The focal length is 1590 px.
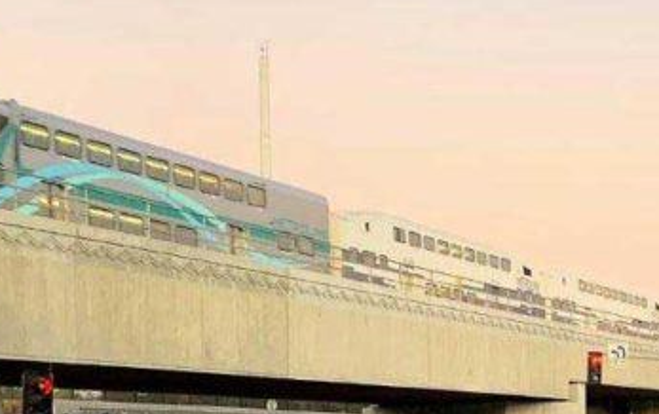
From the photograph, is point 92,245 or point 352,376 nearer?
point 92,245

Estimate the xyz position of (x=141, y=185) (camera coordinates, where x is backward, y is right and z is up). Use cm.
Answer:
(-4871, -575, 66)

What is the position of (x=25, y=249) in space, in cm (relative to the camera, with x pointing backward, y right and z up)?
(-3287, -627, -88)

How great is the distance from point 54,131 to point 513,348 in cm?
1862

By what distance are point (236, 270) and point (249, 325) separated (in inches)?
62.2

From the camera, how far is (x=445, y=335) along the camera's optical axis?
5043 cm

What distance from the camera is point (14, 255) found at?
107 feet

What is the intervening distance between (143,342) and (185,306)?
5.95ft

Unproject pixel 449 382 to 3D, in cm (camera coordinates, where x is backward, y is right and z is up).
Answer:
(-5074, 384, -563)

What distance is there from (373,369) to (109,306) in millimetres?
12960

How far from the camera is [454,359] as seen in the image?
5093 centimetres

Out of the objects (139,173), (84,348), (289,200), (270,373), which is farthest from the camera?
(289,200)

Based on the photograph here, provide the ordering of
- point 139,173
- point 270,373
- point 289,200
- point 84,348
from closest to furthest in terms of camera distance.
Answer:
1. point 84,348
2. point 270,373
3. point 139,173
4. point 289,200

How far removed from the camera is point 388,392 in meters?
51.2

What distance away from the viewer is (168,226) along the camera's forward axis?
155 ft

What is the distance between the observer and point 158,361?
1443 inches

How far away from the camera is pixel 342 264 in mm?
44446

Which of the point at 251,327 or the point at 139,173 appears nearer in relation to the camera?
the point at 251,327

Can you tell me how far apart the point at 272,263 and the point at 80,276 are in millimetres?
8354

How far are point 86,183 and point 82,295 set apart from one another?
1169 centimetres

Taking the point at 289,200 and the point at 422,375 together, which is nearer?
the point at 422,375

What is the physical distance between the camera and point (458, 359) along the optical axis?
51.2 m

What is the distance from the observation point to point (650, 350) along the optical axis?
214ft
